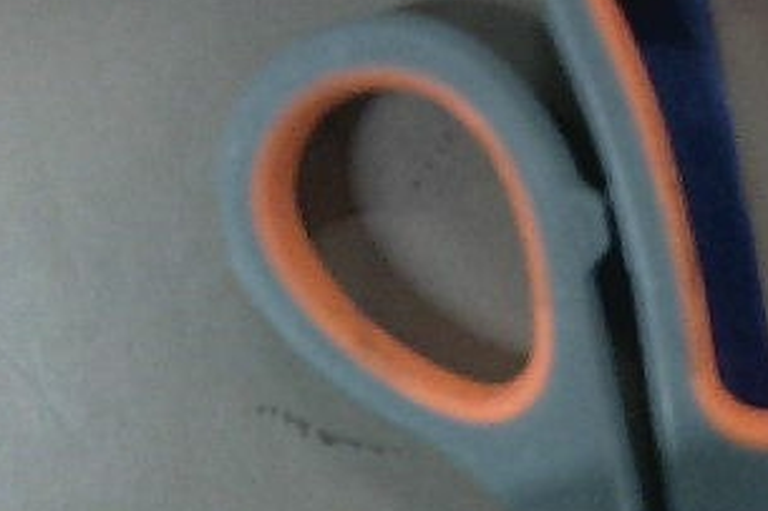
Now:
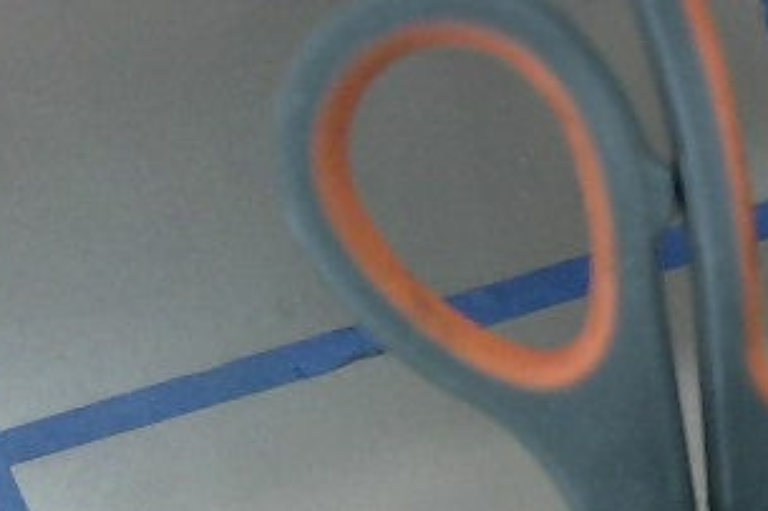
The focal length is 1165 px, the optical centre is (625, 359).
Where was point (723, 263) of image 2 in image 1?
moved
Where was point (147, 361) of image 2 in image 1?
out of view
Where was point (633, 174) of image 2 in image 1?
moved
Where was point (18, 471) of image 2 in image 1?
out of view
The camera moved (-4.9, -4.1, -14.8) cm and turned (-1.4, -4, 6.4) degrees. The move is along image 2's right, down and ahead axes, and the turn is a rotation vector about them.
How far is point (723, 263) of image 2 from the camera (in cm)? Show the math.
In image 1: it moved, so can't triangulate
Depth ≈ 14.5 cm
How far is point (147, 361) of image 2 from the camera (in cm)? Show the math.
In image 1: out of view, so can't triangulate
Depth ≈ 30.0 cm
